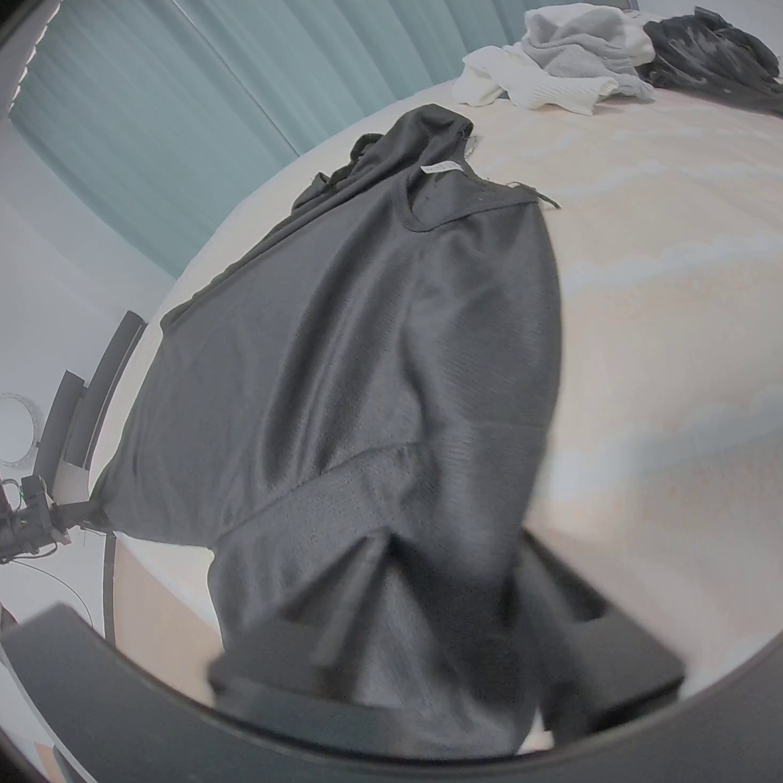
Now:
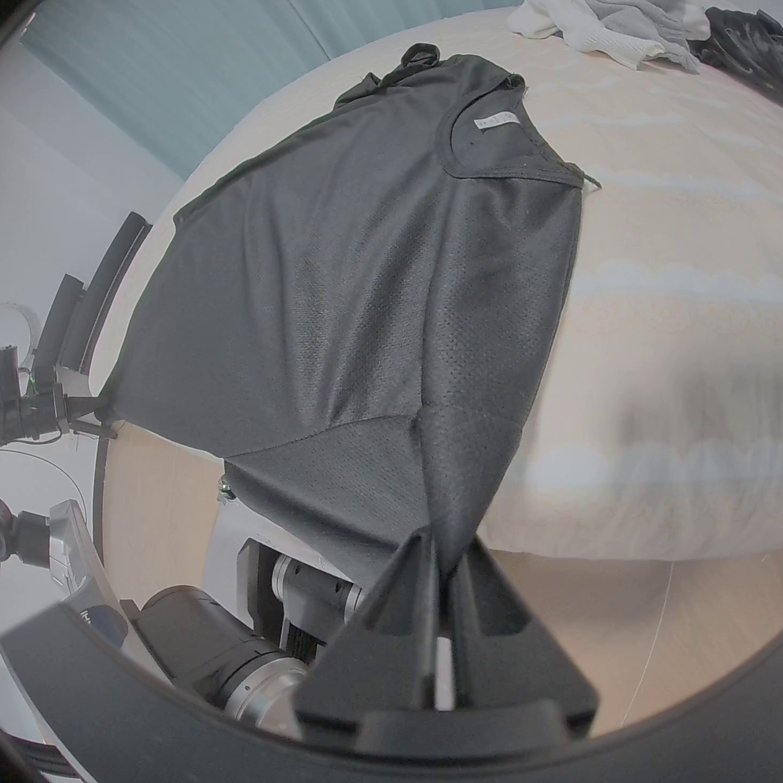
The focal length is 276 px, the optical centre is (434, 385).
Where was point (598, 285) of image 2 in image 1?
[620, 459]
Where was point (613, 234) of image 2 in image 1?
[630, 364]
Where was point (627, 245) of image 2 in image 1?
[651, 379]
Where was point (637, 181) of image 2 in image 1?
[642, 265]
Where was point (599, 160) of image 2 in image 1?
[588, 243]
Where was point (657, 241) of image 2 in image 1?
[689, 359]
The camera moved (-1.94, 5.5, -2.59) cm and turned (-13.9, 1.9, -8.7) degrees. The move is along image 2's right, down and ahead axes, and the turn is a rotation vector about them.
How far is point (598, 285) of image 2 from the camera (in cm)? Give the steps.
Same point in image 1: (620, 459)
Lens distortion: too large to triangulate
Depth by eye ~ 10.4 cm
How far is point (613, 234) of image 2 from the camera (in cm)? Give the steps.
Same point in image 1: (630, 364)
Lens distortion: too large to triangulate
Depth by eye ~ 10.7 cm
